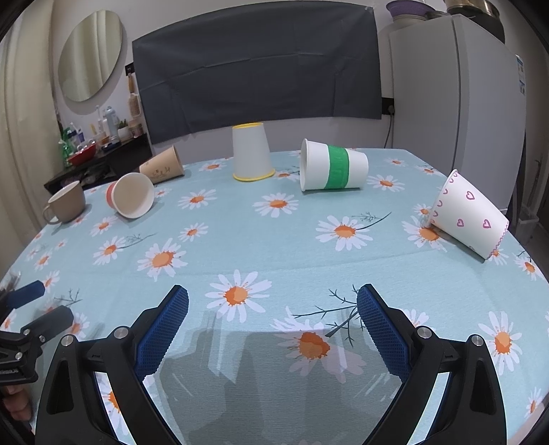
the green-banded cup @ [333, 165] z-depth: 27.6 cm
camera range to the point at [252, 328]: 14.7 cm
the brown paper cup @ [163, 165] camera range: 39.4 cm
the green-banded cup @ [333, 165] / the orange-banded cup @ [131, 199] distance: 31.0 cm
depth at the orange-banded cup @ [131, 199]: 29.5 cm
